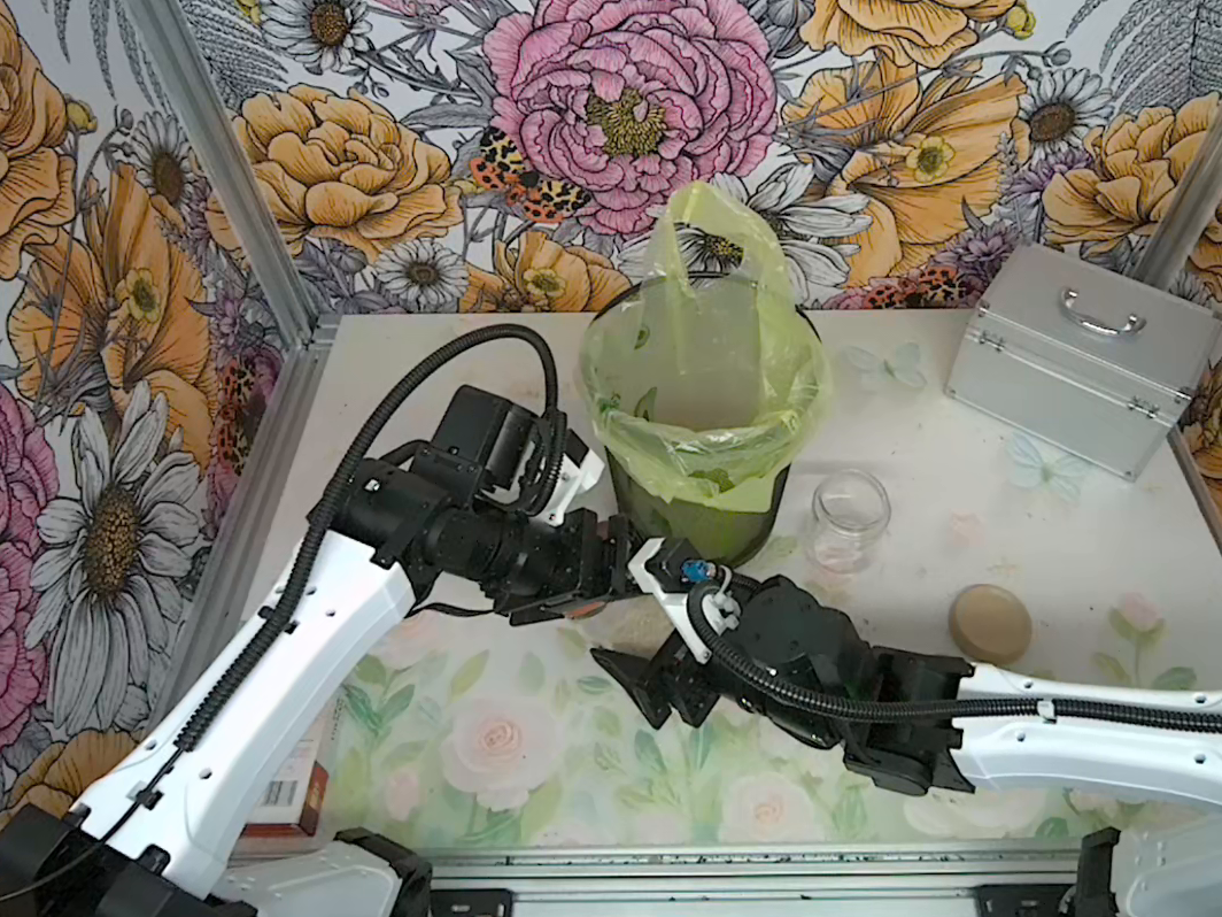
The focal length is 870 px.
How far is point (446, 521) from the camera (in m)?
0.53
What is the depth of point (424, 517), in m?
0.52
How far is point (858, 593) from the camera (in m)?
0.97
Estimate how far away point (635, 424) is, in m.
0.77
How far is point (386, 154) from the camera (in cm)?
107.1
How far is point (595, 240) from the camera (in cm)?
117.4
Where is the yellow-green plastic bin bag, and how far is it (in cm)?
(706, 376), 98.7 cm
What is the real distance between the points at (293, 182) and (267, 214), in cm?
6.6
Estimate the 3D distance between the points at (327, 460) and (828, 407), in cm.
64.7
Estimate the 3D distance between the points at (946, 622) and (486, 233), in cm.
75.3
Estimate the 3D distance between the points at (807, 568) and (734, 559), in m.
0.09
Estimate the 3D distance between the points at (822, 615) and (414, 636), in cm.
55.2
